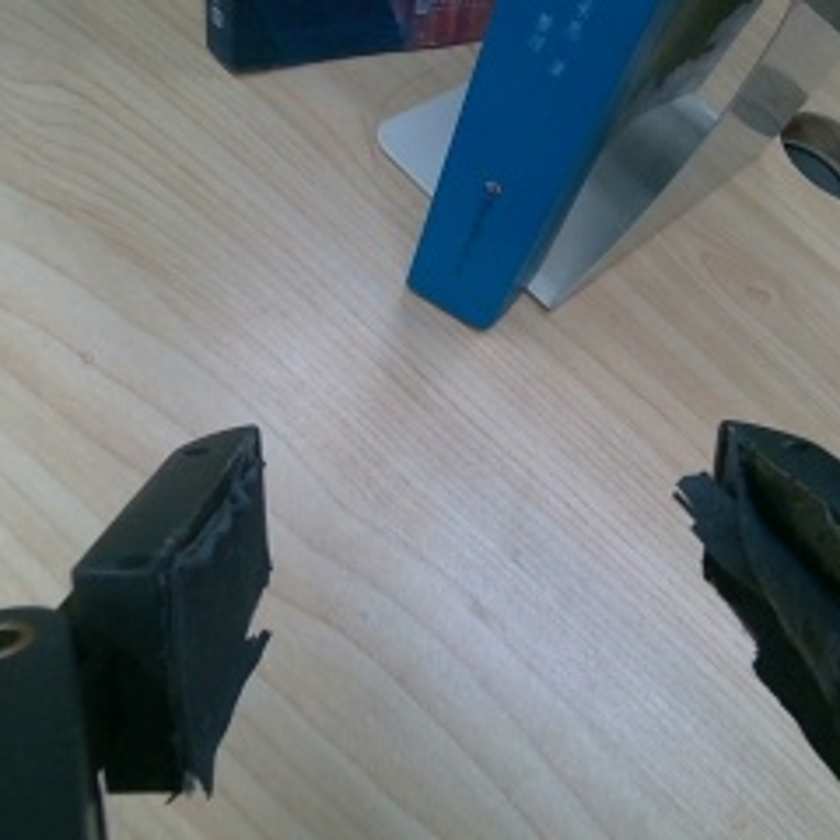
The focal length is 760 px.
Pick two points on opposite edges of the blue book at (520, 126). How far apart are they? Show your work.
Real span ≈ 3.0 cm
Edge pixels: (469, 92), (585, 170)
Span in pixels = √((585 - 469)² + (170 - 92)²) = 140 px
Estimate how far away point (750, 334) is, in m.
0.25
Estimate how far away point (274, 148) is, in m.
0.23
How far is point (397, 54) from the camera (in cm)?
26.6
